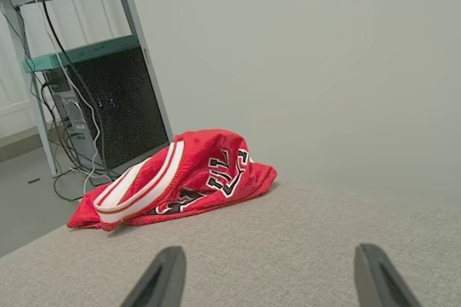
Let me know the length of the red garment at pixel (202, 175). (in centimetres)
21.4 centimetres
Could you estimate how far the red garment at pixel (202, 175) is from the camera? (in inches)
18.8 inches
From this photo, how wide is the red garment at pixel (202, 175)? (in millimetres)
79 millimetres
